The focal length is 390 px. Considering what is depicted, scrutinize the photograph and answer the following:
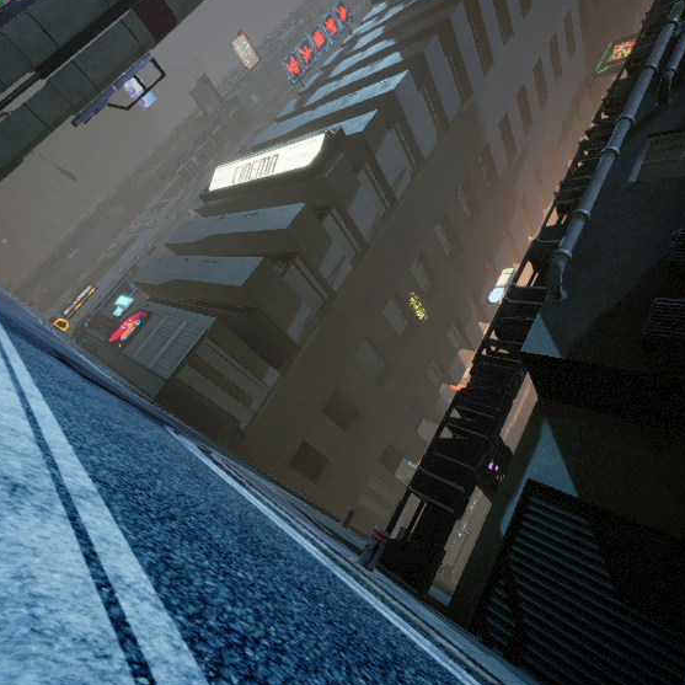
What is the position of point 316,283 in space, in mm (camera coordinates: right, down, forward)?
(-1193, -2640, 17588)

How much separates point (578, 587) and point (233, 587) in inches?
228

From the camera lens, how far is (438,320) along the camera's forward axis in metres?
24.2

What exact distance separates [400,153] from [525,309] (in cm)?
1447

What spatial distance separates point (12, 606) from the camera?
905 mm

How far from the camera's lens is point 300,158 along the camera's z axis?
18008mm

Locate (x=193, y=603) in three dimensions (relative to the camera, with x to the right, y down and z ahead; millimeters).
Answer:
(-576, 1005, 1483)

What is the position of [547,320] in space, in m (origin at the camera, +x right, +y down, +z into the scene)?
(3.32, -0.36, 6.55)

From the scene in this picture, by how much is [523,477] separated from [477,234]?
2188cm

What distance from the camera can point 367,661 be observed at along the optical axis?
2.09 meters

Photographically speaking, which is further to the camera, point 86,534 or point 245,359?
point 245,359

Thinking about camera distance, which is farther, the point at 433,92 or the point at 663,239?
the point at 433,92

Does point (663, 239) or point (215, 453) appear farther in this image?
point (215, 453)

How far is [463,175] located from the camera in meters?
23.5

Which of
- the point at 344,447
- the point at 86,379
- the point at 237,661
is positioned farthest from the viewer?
the point at 344,447

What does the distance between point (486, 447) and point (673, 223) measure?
4.69 metres

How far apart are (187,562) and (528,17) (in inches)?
1359

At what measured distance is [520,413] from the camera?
46209mm

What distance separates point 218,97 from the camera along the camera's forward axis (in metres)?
43.4

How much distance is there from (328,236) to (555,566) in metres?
14.1

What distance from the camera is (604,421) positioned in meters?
6.64

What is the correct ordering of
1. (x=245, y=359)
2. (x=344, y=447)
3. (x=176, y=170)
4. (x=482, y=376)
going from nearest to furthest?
(x=482, y=376) → (x=245, y=359) → (x=344, y=447) → (x=176, y=170)

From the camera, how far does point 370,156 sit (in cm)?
1831
